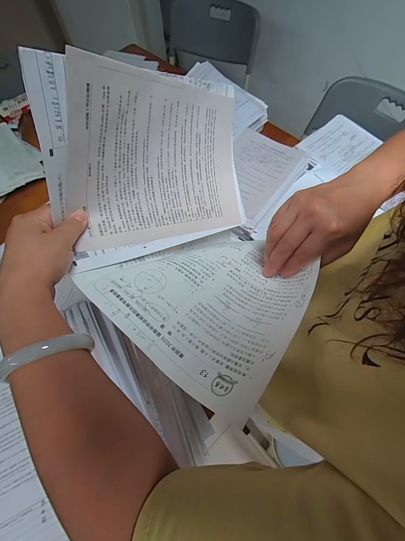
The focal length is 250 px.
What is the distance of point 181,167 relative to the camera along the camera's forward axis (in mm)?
355

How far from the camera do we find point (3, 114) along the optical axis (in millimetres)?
856

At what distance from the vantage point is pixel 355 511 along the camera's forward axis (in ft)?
0.326

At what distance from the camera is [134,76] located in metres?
0.248

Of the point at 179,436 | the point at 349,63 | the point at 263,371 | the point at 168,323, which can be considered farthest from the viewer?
the point at 349,63

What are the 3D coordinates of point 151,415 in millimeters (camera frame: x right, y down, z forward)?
(-68, 193, 327)

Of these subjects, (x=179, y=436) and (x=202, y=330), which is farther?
(x=179, y=436)

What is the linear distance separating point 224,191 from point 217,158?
0.052 meters

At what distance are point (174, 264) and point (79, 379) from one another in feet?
0.510

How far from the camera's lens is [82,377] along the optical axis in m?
0.188

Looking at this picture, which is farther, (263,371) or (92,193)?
(92,193)

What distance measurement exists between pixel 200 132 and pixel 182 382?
331mm

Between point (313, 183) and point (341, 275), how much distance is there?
42.8 centimetres

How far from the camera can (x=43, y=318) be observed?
0.200m

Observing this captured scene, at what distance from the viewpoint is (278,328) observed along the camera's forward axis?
0.234m

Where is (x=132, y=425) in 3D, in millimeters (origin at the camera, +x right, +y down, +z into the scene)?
(-53, 116, 185)

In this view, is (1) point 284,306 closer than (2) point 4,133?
Yes

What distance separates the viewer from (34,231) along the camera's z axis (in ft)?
0.754

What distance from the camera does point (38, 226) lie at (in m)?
0.237

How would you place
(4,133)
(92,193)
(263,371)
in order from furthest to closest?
1. (4,133)
2. (92,193)
3. (263,371)

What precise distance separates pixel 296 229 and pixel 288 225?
0.011 metres

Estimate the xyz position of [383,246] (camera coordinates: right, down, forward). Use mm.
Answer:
(204, -26, 276)

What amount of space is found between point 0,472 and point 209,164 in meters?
0.493
